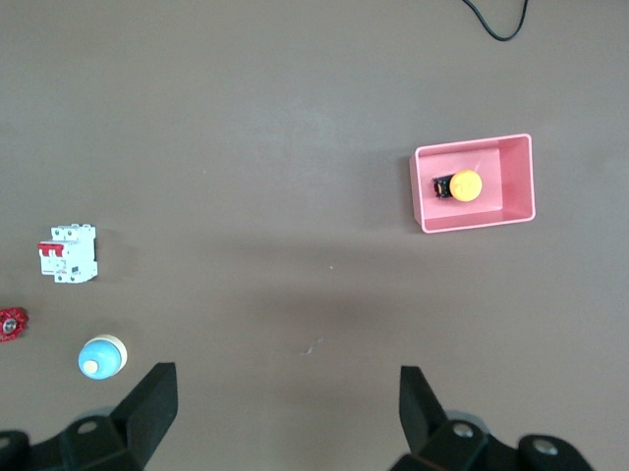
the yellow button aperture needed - 3.9 centimeters.
